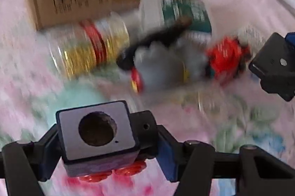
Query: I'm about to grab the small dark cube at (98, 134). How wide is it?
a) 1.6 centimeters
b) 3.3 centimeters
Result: b
